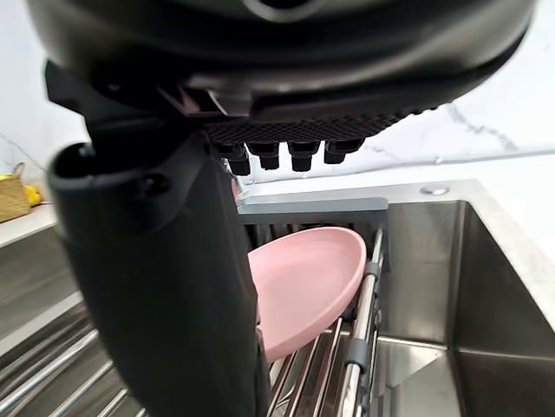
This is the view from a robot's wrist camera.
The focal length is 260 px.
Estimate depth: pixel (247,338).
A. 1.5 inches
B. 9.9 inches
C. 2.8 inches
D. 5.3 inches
C. 2.8 inches
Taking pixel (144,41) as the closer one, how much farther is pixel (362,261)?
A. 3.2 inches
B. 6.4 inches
B. 6.4 inches
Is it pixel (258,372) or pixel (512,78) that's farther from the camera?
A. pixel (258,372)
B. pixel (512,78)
B. pixel (512,78)
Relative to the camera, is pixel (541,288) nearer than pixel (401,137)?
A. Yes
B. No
A. Yes
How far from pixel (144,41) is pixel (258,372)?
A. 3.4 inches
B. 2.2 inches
A. 3.4 inches
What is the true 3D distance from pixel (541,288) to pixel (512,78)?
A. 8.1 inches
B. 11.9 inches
B. 11.9 inches
